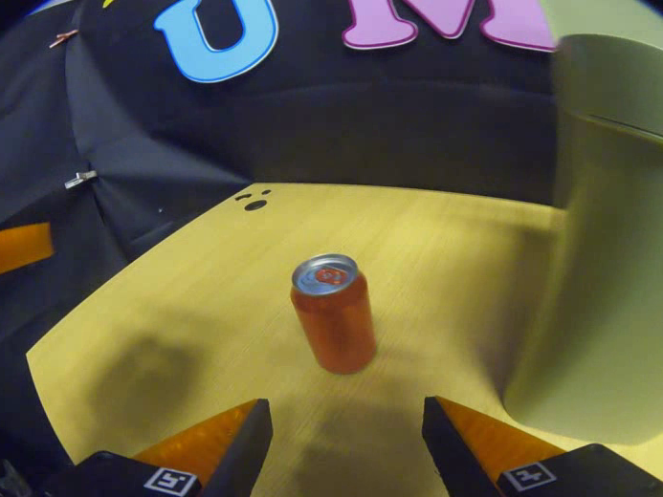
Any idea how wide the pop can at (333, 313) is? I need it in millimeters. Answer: Around 57 mm.
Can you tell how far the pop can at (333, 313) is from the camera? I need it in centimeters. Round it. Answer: Around 23 cm.
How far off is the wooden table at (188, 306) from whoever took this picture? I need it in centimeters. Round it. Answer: Around 41 cm.
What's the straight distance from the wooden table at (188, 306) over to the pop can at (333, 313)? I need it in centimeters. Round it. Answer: Around 28 cm.
